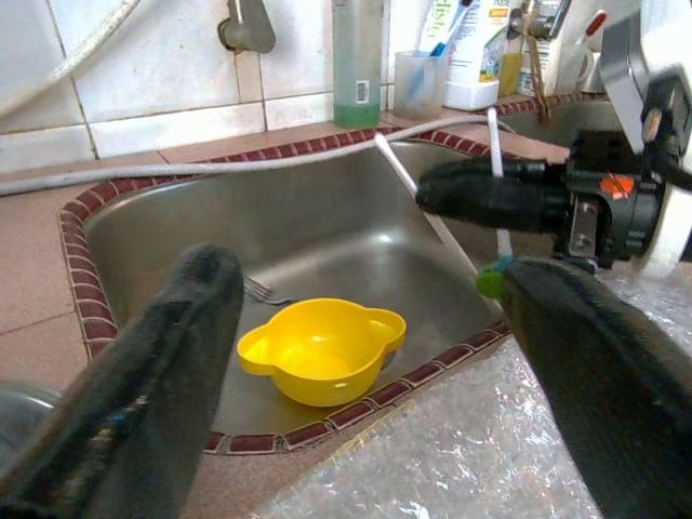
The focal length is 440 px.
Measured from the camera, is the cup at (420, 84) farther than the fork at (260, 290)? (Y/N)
Y
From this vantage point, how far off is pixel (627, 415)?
6.4 cm
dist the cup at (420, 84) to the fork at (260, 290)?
34.0 cm
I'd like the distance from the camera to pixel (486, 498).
11.3 cm
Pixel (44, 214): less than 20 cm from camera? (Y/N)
N
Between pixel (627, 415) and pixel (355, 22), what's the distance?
51.0 cm
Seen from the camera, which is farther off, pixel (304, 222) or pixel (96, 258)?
pixel (304, 222)
